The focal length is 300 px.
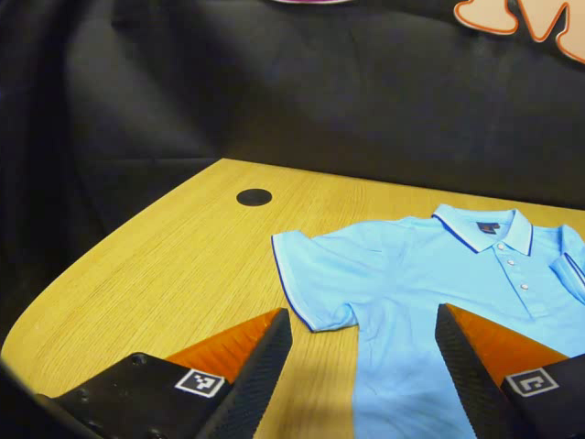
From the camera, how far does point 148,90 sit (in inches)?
18.60

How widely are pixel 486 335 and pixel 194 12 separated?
59.5 cm

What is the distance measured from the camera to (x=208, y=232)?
35.7 cm

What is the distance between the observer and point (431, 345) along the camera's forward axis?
7.88 inches

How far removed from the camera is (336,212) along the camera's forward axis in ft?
1.33

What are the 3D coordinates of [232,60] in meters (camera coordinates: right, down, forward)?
(-0.120, -0.294, 0.424)

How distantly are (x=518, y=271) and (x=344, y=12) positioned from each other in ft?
1.57

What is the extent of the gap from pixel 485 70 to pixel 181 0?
548 mm

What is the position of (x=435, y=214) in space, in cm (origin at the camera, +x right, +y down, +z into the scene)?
(20.1, -0.6, 37.9)

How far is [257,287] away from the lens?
0.28 m

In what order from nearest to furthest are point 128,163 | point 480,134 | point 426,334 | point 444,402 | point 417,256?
1. point 444,402
2. point 426,334
3. point 417,256
4. point 480,134
5. point 128,163

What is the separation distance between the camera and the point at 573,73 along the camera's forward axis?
26.1 cm

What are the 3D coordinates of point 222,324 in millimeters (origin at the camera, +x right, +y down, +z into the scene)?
(-64, 102, 234)

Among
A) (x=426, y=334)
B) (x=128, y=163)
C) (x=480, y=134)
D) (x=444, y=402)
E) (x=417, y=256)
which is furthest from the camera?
(x=128, y=163)

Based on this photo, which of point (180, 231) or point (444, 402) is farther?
point (180, 231)

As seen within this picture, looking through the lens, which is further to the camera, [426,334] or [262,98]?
[262,98]

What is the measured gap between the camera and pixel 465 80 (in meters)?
0.34

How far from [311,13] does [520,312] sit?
0.53 m

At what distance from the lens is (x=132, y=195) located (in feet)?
2.01

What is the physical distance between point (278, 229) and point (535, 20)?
552mm

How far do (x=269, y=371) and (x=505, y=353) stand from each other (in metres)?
0.09

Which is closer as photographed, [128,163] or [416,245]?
[416,245]

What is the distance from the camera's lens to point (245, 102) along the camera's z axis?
0.47 meters
